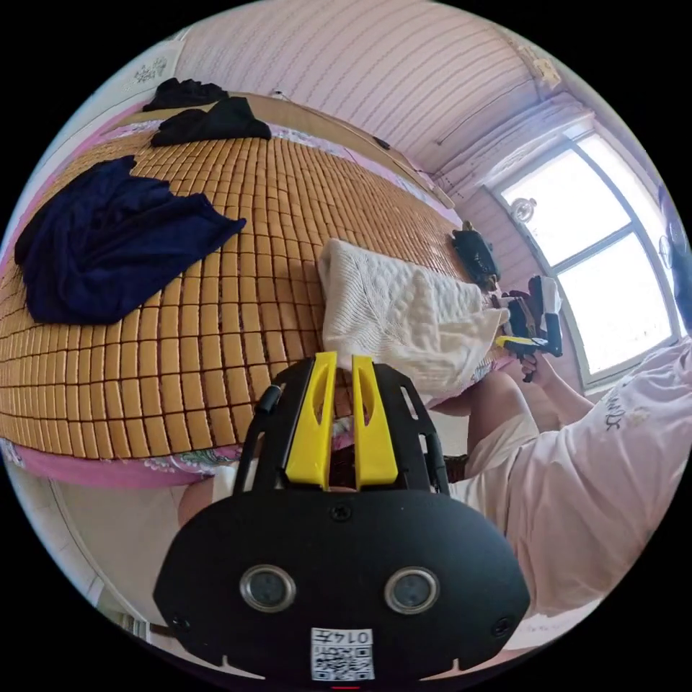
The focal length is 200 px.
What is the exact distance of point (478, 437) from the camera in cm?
50.9
